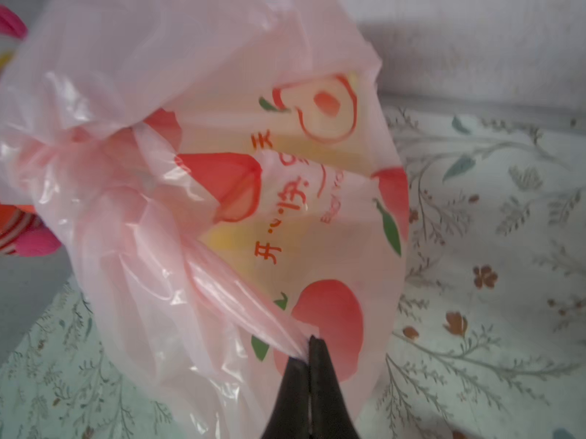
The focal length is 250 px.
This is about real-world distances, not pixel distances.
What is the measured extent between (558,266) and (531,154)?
0.303 feet

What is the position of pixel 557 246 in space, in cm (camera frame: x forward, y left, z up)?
(16.7, -19.4, -1.8)

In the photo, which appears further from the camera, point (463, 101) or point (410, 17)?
point (463, 101)

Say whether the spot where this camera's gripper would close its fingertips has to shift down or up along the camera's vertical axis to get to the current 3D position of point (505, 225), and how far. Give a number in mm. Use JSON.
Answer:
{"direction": "up", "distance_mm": 44}

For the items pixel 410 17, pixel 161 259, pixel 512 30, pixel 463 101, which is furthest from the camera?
pixel 463 101

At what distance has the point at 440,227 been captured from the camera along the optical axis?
0.677 ft

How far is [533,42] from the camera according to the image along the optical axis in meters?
0.194

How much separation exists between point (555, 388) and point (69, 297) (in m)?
0.562

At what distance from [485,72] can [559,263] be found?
0.183 m

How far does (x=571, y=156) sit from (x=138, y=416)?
0.454 metres

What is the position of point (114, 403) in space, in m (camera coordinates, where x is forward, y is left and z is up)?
(0.283, 0.191, -0.186)

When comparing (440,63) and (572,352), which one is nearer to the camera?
(572,352)

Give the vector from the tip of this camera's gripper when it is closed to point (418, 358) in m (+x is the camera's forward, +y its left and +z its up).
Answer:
(0.082, -0.087, -0.047)

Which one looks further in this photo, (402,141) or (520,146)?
(402,141)

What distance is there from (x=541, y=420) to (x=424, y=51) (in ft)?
0.992

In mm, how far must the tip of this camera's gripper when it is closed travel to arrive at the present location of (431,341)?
132

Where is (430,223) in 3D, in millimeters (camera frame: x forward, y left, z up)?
(212, -124, -3)

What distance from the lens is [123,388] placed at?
0.934ft

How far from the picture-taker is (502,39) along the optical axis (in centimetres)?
20.4

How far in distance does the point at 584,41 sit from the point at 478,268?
18.9 cm

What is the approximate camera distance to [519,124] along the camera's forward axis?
21.2 cm

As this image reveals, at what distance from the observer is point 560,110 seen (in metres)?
0.213

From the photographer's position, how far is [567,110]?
0.211 metres

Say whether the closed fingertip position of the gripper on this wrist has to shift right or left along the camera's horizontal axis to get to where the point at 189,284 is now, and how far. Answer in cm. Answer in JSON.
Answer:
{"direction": "left", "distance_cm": 4.7}

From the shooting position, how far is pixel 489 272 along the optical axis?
179 mm

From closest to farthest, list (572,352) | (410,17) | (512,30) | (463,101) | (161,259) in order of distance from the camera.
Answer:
(161,259) < (572,352) < (512,30) < (410,17) < (463,101)

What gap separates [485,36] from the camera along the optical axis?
21.0 cm
